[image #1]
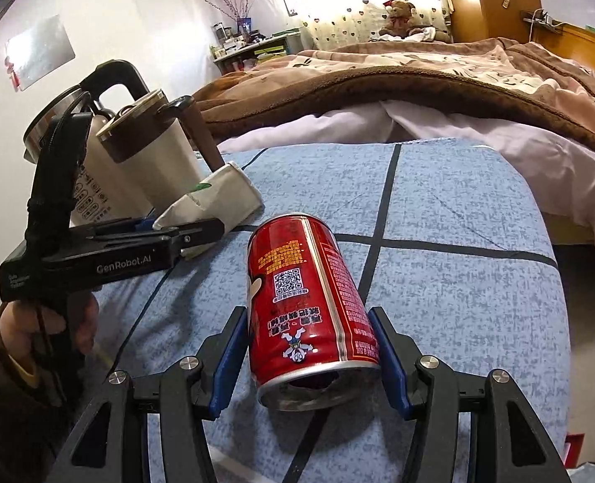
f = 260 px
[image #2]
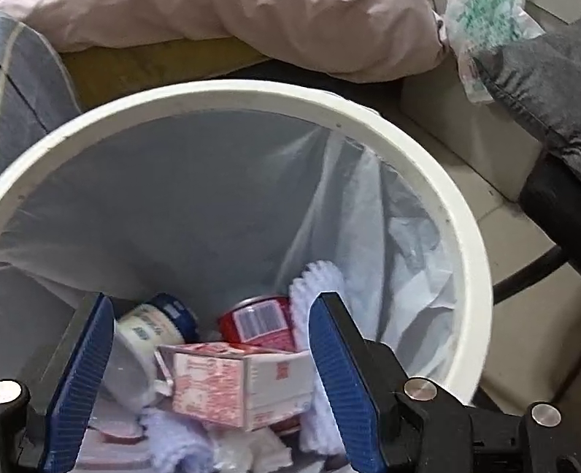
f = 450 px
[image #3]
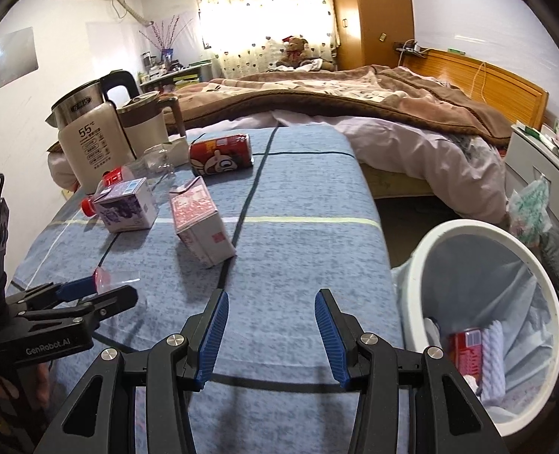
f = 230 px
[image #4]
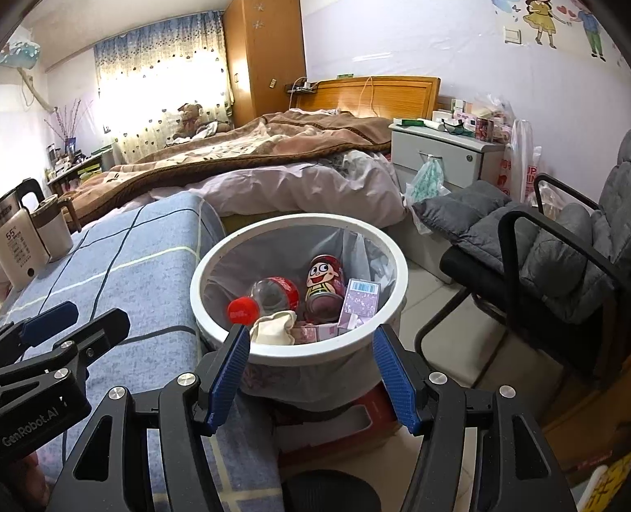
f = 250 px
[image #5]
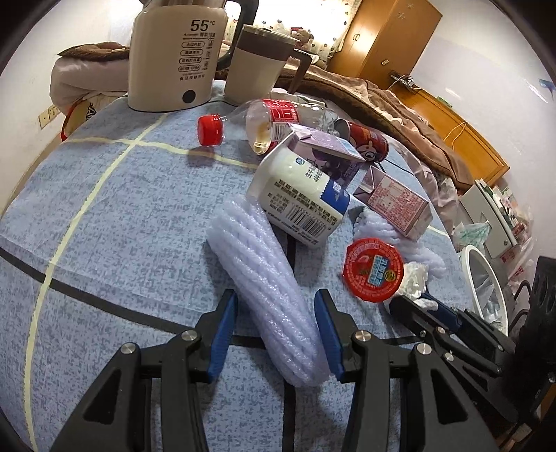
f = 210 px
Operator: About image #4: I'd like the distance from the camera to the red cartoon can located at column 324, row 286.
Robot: about 30.0 centimeters
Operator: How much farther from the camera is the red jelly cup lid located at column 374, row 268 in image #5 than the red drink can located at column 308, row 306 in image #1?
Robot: 4.6 centimeters
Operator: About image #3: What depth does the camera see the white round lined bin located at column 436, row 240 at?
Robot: about 19.5 centimeters
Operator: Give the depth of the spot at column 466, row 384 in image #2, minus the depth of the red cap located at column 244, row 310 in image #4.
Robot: -9.6 centimeters
